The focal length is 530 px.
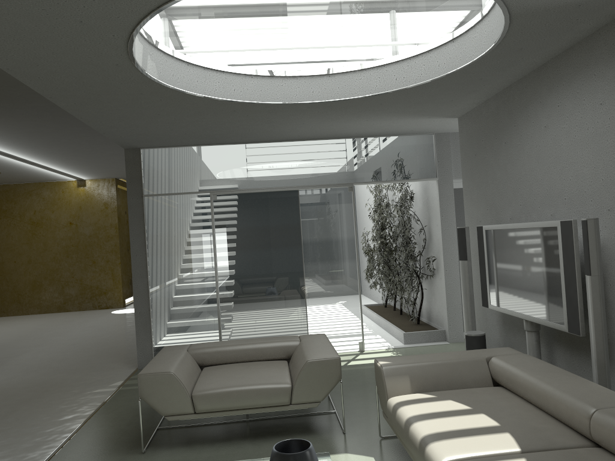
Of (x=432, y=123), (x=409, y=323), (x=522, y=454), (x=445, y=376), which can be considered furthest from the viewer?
(x=409, y=323)

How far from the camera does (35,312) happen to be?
13.3 meters

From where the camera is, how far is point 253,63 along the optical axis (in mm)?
4534

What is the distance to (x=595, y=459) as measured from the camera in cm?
231

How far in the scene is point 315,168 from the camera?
22.0 ft

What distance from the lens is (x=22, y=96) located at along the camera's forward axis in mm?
6130

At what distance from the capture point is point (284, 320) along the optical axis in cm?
661

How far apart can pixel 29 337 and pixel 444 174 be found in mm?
7777

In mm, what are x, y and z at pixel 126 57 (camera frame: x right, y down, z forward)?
(-1164, -1114, 3423)

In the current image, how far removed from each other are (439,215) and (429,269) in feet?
3.06

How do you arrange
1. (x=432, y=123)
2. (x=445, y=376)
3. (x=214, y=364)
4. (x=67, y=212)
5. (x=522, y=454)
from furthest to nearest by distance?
1. (x=67, y=212)
2. (x=432, y=123)
3. (x=214, y=364)
4. (x=445, y=376)
5. (x=522, y=454)

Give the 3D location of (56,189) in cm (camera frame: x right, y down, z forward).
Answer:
(-631, -103, 1337)

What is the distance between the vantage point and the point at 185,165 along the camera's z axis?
21.6ft

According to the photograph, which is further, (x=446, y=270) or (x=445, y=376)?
(x=446, y=270)

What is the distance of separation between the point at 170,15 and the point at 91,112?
5.42 ft

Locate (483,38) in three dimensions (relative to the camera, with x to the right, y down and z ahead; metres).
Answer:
(1.25, -1.37, 3.79)

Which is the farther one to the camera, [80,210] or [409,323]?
[80,210]

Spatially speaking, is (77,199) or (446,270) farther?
(77,199)

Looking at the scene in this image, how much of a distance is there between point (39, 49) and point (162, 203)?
3446 millimetres

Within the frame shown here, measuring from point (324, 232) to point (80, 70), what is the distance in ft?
12.1

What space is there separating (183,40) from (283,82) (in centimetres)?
114

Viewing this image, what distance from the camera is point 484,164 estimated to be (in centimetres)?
537

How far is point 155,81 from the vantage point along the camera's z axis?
3.93m
